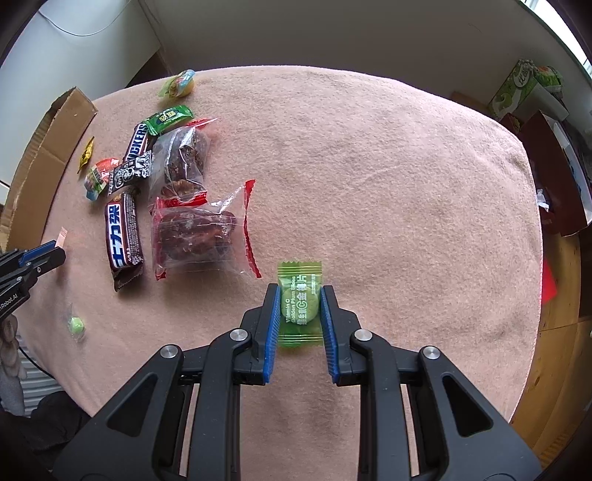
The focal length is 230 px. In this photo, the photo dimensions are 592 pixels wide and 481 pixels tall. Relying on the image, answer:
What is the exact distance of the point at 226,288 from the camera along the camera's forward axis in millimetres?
135

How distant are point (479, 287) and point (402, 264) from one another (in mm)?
68

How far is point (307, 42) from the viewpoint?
18.44 inches

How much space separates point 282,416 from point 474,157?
24.9 cm

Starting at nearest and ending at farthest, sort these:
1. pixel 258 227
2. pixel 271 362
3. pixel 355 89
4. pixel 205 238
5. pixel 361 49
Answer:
pixel 271 362, pixel 205 238, pixel 258 227, pixel 355 89, pixel 361 49

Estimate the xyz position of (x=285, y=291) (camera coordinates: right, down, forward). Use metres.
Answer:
(-0.006, 0.029, 0.114)

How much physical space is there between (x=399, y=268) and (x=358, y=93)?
15.0cm

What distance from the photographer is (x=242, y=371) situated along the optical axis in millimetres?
62

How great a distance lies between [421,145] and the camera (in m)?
0.151

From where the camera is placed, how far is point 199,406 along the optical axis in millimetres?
42

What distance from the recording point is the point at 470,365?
10.6 centimetres

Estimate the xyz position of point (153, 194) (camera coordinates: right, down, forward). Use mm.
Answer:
(-103, -29, 139)

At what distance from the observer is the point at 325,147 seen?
0.155m

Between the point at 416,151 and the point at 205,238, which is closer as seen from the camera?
the point at 205,238

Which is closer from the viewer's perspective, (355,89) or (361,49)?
(355,89)

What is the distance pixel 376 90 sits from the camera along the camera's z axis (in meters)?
0.168

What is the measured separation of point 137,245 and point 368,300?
0.540 ft

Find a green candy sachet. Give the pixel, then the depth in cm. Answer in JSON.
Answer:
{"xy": [299, 302], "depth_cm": 11.2}
